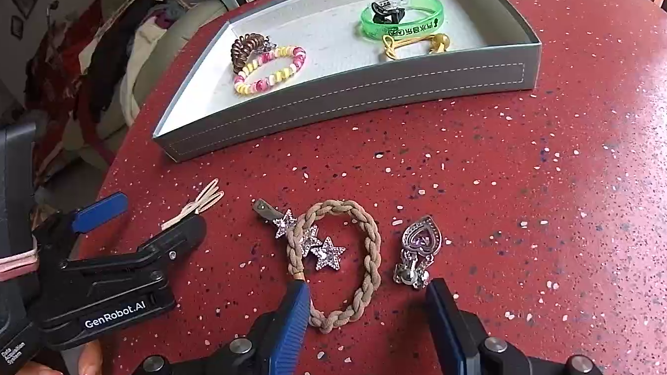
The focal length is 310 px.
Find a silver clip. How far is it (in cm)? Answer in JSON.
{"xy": [422, 238], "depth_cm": 13.7}
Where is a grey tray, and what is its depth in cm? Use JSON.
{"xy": [348, 75], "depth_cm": 16.3}
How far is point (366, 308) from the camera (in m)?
0.133
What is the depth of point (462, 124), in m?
0.169
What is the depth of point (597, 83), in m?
0.157
